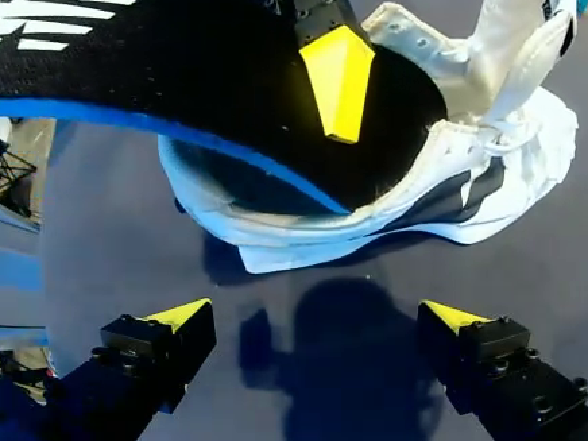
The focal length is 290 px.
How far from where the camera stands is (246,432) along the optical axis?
0.569ft

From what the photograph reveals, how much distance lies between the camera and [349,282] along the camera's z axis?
18.8 centimetres

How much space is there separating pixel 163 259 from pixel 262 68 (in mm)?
187

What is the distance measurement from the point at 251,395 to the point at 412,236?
16.6 centimetres

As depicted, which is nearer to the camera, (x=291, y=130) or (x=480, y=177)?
(x=291, y=130)

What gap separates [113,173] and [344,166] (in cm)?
25.1

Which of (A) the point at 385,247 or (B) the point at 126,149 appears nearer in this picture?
(A) the point at 385,247

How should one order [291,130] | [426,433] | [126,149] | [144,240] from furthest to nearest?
[126,149] → [144,240] → [426,433] → [291,130]

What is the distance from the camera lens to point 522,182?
13.1 cm

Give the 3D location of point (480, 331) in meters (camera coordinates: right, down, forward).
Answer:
(0.051, 0.032, 0.063)

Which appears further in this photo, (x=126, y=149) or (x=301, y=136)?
(x=126, y=149)

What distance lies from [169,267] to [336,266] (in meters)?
0.131

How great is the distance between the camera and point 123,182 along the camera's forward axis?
23.9cm

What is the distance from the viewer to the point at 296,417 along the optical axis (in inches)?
6.76

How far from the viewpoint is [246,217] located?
114 mm

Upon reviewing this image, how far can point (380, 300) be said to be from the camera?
0.598ft

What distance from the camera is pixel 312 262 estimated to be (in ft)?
0.615

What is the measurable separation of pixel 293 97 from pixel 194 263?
0.164 metres

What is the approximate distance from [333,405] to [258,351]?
6.7cm

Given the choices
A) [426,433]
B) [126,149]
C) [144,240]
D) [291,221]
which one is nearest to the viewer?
[291,221]

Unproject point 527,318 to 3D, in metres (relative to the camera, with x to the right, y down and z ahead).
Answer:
(0.180, 0.082, 0.156)

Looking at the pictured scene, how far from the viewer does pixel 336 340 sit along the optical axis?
181mm

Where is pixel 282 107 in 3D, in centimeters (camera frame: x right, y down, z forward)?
(-0.4, -3.3, 7.9)
